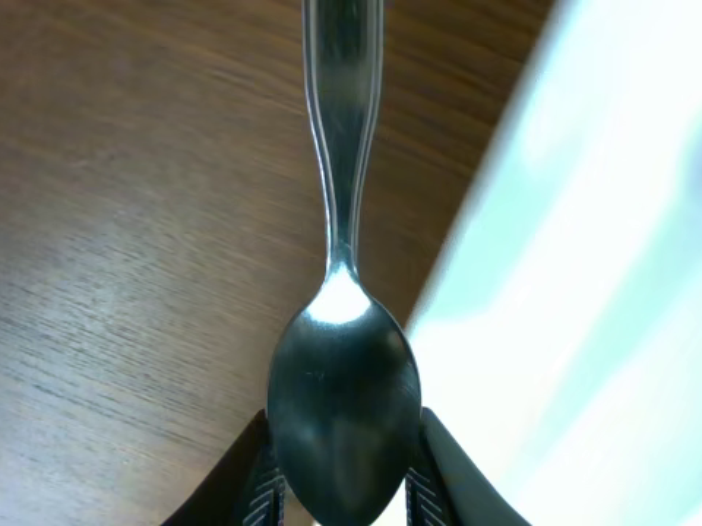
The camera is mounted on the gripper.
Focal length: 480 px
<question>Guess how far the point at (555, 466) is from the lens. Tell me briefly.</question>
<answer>It's about 18.2 cm away.</answer>
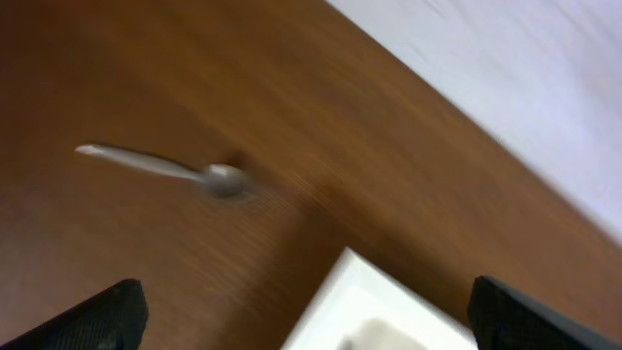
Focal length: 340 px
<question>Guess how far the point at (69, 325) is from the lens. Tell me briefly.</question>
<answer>It's about 6.7 cm away.</answer>
